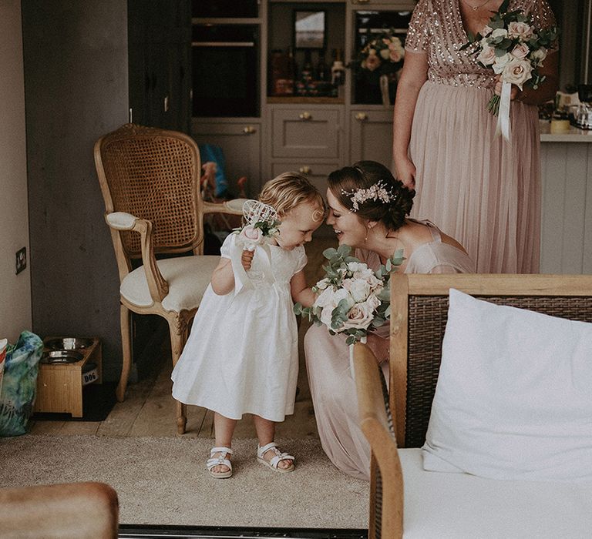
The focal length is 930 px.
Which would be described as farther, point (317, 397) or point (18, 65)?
point (18, 65)

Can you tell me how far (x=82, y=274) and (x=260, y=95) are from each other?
11.9 ft

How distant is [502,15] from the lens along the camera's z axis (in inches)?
122

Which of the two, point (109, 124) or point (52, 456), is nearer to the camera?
point (52, 456)

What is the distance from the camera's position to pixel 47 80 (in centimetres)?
371

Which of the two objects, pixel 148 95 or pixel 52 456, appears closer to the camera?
pixel 52 456

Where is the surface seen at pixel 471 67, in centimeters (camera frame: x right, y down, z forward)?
(63, -72, 331)

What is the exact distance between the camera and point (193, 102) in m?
7.12

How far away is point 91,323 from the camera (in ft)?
12.7

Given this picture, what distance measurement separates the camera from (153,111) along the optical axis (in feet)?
14.0

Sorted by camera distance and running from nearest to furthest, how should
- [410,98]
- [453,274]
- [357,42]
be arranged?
[453,274]
[410,98]
[357,42]

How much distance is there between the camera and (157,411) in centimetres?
357

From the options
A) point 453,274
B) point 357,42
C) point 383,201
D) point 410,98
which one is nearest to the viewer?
point 453,274

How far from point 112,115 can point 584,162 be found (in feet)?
7.70

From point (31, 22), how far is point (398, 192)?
5.83ft

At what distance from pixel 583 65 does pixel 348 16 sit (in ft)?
5.76

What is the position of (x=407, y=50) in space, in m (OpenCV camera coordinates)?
(0.41, -0.80, 3.39)

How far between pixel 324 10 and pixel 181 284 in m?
4.53

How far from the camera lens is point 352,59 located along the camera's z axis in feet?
23.0

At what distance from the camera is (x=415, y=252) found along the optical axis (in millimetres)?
2742

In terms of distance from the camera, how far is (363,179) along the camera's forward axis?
9.06 ft

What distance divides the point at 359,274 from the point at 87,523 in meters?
1.20

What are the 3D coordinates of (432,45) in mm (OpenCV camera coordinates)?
(488, -803, 3320)
